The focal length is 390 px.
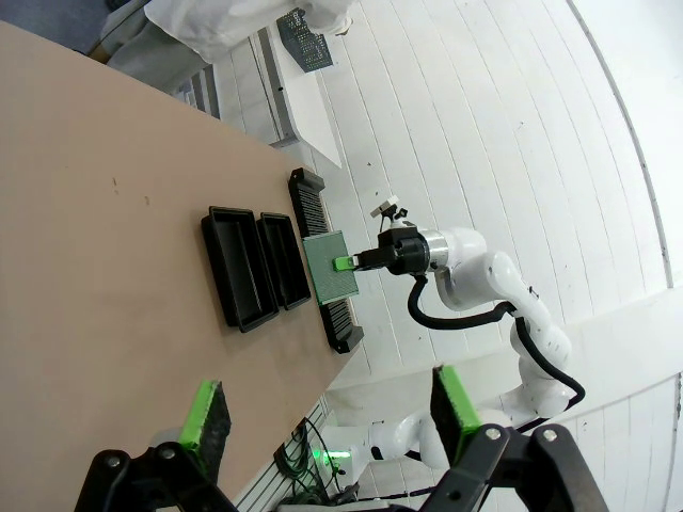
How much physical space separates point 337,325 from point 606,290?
1686 millimetres

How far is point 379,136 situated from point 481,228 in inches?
31.07

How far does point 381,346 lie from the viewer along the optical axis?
83.92 inches

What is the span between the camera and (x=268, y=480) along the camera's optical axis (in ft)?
2.476

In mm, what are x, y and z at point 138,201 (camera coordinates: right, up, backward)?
(-247, 73, -426)

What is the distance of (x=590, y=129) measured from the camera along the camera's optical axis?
1810mm

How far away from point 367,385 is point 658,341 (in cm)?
175.8

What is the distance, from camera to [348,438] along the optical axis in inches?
39.91

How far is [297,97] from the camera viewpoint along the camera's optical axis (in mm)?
1317

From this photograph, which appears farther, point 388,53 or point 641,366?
point 388,53

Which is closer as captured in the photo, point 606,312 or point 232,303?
point 232,303

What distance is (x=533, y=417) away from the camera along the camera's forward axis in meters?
0.820

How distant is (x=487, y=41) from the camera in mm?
1974

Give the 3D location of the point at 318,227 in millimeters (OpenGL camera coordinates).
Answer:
(-57, 88, -1026)

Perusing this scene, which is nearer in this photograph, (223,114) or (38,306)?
(38,306)

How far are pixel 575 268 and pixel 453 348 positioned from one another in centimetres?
82.1

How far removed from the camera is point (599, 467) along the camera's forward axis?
5.573 ft

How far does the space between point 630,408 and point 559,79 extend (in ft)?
6.499

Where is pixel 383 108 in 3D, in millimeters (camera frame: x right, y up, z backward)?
(258, 900, -2148)

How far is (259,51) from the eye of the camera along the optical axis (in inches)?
91.33

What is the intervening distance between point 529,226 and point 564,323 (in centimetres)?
57.1

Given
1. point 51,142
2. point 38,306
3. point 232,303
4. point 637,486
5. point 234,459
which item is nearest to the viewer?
point 38,306

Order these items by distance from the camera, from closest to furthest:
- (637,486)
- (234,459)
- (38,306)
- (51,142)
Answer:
1. (38,306)
2. (51,142)
3. (234,459)
4. (637,486)
